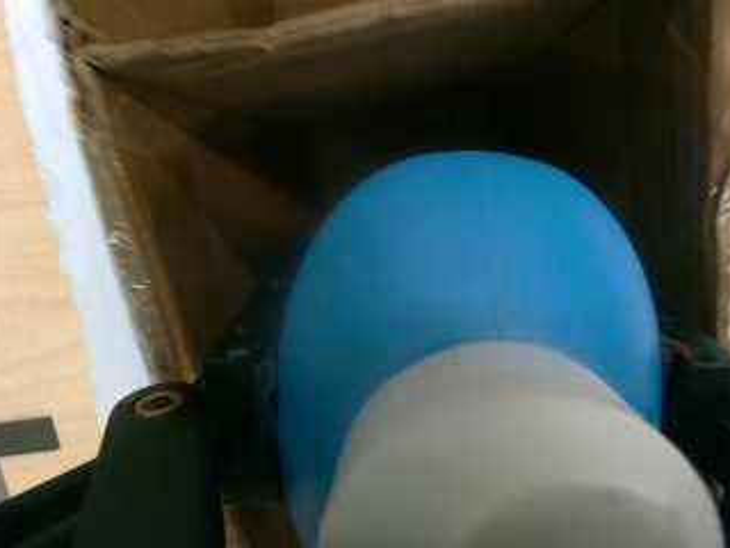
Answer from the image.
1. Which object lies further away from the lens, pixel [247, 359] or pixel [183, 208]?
pixel [183, 208]
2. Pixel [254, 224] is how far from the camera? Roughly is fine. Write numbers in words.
fifteen centimetres
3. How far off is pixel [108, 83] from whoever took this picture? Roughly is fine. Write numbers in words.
eight centimetres
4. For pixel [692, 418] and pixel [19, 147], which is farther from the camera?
pixel [19, 147]
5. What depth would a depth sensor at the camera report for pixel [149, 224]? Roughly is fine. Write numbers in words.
nine centimetres
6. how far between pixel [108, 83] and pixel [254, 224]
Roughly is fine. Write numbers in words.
seven centimetres
